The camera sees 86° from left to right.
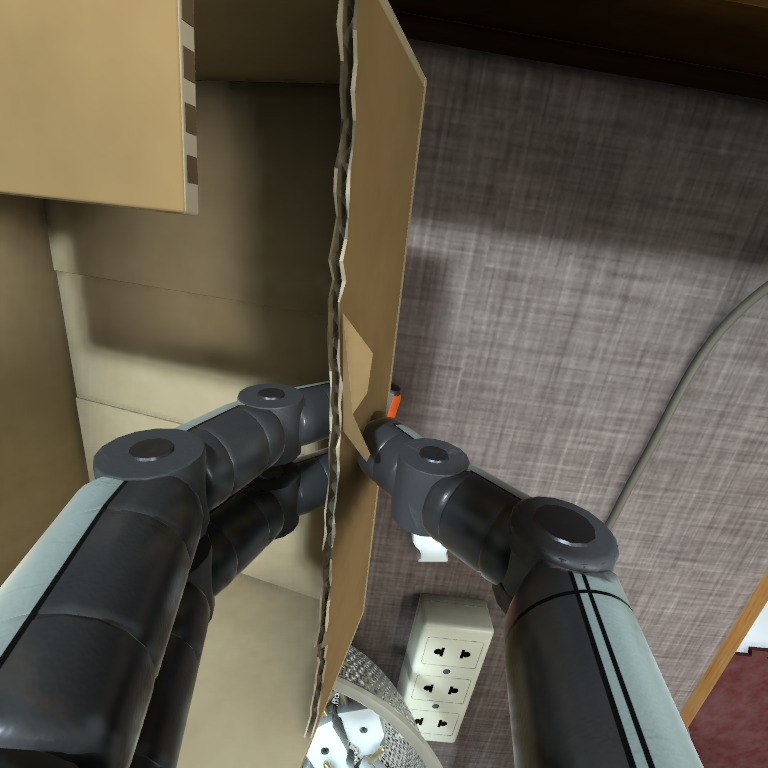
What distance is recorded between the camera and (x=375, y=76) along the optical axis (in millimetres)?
77

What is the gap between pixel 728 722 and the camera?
0.98 meters

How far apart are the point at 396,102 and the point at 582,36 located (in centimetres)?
19.8

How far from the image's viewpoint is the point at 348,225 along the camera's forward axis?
79 mm

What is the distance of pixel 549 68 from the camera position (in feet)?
0.58

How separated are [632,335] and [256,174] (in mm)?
200

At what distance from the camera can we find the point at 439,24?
215 millimetres

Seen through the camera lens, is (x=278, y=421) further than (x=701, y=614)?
No

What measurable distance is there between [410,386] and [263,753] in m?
0.16

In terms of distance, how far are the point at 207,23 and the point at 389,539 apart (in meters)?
0.26

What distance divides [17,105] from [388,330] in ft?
0.30

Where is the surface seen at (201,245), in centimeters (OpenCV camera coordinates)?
(-6.4, -4.9, 14.3)

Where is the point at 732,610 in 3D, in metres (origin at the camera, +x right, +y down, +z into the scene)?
(0.249, 0.162, 0.291)

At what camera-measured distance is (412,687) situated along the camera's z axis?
0.28 m

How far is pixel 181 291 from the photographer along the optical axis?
152 mm

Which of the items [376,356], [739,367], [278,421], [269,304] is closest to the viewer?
[278,421]

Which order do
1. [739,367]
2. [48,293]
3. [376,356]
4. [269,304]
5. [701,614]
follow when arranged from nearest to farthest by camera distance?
[376,356] < [269,304] < [48,293] < [739,367] < [701,614]

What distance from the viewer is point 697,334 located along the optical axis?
8.62 inches

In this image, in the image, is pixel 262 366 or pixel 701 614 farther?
pixel 701 614

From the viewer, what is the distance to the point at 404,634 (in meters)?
0.30

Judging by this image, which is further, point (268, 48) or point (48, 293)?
point (48, 293)

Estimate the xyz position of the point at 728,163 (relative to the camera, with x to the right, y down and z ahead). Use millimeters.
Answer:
(160, -103, 190)

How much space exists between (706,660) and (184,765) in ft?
1.22
